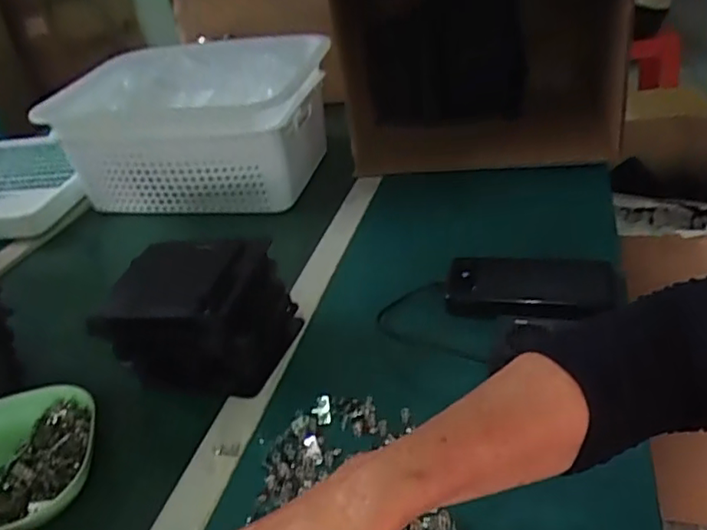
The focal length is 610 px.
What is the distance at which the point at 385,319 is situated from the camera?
0.600m

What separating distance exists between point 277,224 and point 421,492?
625 millimetres

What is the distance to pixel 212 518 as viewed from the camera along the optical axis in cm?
44.2

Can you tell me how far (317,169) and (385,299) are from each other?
0.327m

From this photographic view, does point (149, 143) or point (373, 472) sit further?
point (149, 143)

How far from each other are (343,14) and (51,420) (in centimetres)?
51.9

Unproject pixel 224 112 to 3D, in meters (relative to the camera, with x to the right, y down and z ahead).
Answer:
(-0.164, -0.194, 0.778)

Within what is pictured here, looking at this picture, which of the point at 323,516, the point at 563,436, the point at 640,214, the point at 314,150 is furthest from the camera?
the point at 640,214

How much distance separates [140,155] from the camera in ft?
2.691

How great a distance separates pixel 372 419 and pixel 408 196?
420 mm

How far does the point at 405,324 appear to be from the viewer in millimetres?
588

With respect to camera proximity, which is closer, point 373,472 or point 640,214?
point 373,472

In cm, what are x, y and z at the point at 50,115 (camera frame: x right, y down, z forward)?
(-41.1, -20.3, 83.1)

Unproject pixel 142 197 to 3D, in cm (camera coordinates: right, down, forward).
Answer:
(-29.8, -9.6, 86.3)

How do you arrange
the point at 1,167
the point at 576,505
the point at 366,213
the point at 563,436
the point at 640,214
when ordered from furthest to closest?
1. the point at 640,214
2. the point at 1,167
3. the point at 366,213
4. the point at 576,505
5. the point at 563,436

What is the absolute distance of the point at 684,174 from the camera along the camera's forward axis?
1.167m

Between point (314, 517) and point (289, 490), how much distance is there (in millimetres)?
174

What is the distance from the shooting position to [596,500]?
401 mm

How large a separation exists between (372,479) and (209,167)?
59.9cm

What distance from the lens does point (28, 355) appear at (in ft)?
1.955

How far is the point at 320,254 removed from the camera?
2.521 ft

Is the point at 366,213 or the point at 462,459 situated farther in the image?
the point at 366,213

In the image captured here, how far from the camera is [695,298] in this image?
34.1cm
